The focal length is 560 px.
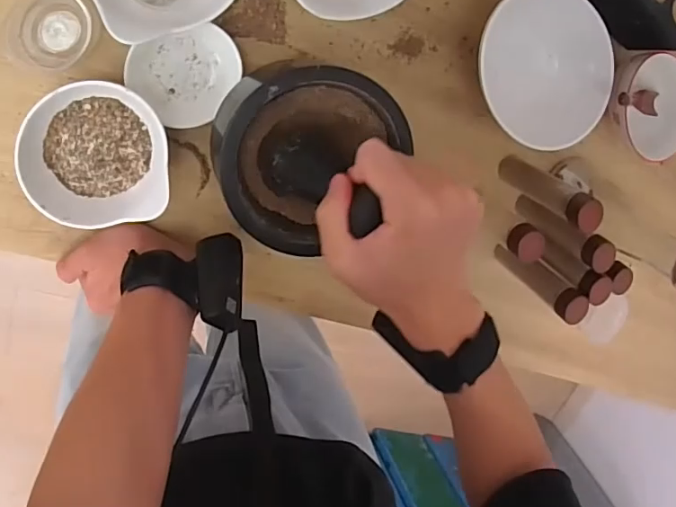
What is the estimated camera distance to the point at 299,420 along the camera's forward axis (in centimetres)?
52.9

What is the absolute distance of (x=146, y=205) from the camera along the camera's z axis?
1.299ft

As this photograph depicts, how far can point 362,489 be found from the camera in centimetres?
48.7

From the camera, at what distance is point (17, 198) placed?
1.303 ft

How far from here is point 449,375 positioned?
349 millimetres

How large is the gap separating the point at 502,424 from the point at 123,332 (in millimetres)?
274

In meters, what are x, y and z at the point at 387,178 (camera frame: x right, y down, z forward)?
(0.028, -0.043, 0.313)

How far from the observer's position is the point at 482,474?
0.376 m

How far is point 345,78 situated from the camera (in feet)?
1.168

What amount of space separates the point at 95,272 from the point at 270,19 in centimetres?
25.3

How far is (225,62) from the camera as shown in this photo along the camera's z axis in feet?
1.319

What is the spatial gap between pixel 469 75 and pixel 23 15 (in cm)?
37.6

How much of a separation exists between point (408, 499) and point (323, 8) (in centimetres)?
141.5

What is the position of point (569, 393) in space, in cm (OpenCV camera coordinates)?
(92.7, 50.5, 199.7)

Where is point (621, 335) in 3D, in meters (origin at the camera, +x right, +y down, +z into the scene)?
(0.424, 0.101, 0.736)

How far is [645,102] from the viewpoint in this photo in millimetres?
516
